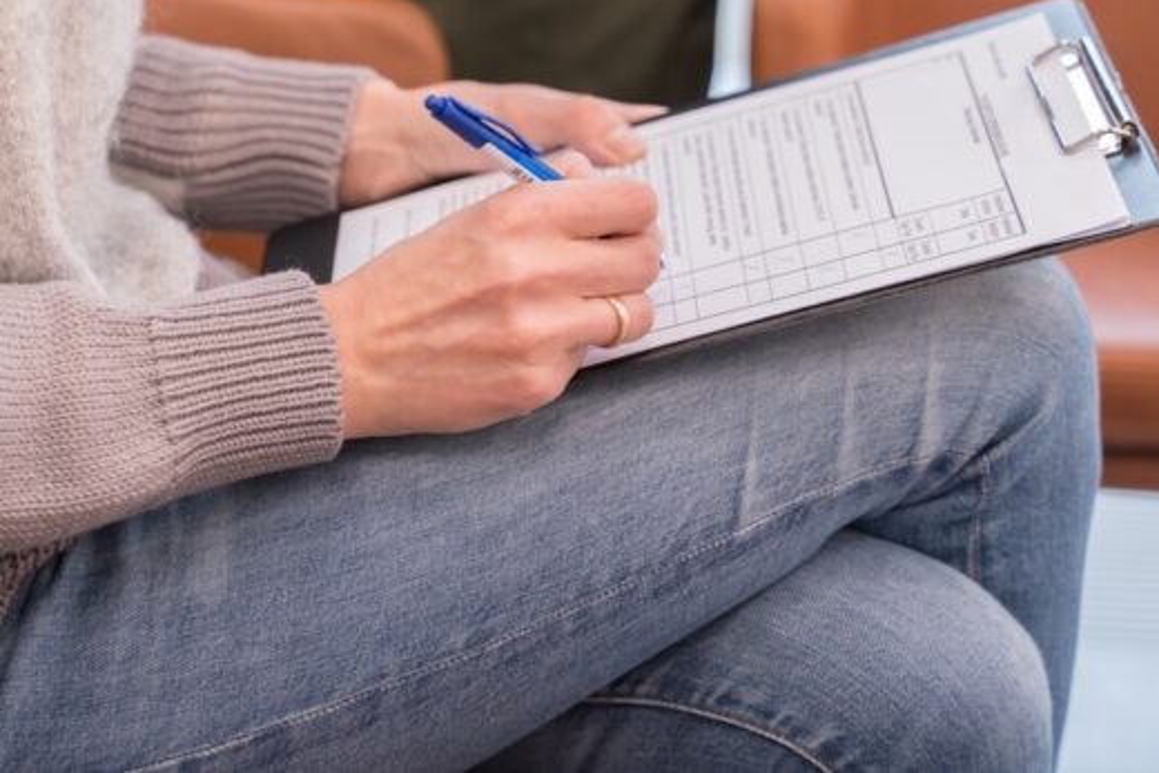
Input: Can I get the width of the blue pen at (495, 141) (inches)?
Output: 0.5 in
Input: Tell me the actual length of the pen clip at (498, 128).
a: 4.0 in b: 1.5 in c: 0.9 in d: 2.4 in
Output: b
Input: For a two-finger grasp, how wide is the pen clip at (498, 128) (inches)?
Output: 0.2 in
